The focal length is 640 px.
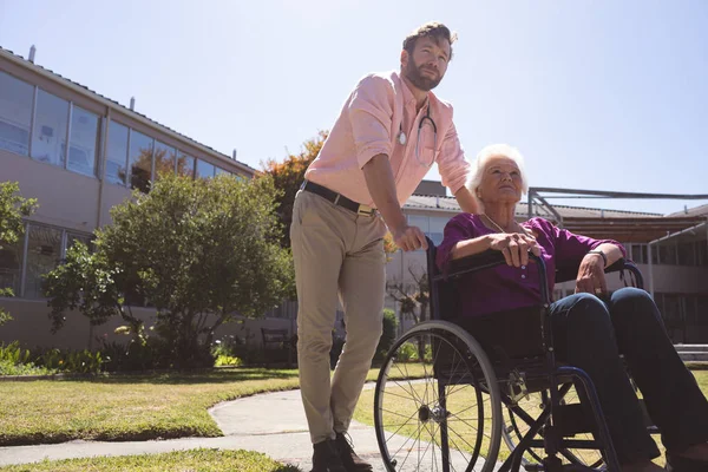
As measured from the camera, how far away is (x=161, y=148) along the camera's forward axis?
57.2ft

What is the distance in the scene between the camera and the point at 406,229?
7.96 ft

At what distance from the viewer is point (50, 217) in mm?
13617

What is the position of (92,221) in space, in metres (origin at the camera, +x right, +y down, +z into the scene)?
(-6.11, -0.34, 14.93)

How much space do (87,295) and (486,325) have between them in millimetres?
10958

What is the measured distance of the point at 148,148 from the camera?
17.0 meters

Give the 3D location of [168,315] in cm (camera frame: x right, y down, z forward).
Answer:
(-374, 160, 1286)

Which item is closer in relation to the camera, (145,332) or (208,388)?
(208,388)

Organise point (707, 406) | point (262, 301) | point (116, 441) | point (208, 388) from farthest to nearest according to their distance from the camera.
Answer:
point (262, 301) → point (208, 388) → point (116, 441) → point (707, 406)

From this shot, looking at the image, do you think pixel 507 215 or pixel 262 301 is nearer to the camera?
pixel 507 215

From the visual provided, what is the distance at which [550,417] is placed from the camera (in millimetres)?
2025

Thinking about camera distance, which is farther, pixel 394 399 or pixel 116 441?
pixel 116 441

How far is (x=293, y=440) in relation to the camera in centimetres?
367

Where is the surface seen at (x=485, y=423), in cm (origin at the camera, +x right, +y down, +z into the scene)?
(50, 70, 241)

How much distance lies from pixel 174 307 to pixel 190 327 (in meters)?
0.52

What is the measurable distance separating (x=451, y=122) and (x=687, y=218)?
15936mm

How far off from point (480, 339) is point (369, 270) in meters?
0.81

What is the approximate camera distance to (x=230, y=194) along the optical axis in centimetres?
1288

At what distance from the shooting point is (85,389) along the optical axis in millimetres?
7051

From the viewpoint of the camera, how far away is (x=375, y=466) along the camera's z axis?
114 inches

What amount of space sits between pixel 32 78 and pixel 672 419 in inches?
567

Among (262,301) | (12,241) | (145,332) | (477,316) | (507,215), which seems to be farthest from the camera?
(145,332)

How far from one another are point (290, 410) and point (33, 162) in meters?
10.2
